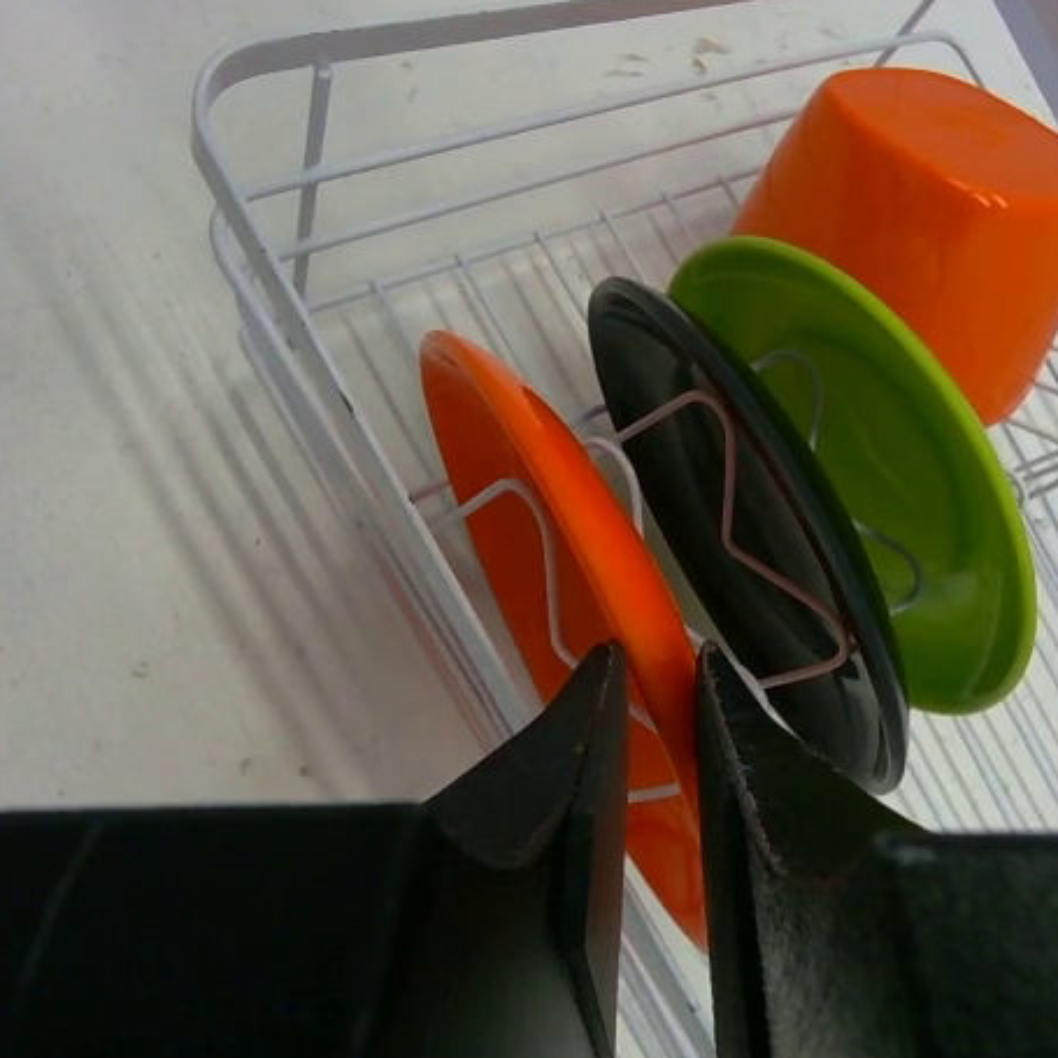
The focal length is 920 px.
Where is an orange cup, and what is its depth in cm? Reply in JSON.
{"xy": [926, 215], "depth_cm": 24.7}
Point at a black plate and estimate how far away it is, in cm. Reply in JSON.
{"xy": [817, 649], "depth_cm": 21.6}
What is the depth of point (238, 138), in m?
0.283
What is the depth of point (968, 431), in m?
0.196
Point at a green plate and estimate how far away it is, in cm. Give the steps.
Pixel: (901, 494)
Edge pixels: (756, 237), (1015, 681)
Apparent size = sqrt((1015 - 756)^2 + (681 - 237)^2) = 514 px
Physical size: about 12.7 cm
Depth = focal length * physical size / apparent size = 920 * 12.7 / 514 = 22.7 cm
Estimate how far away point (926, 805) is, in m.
0.347
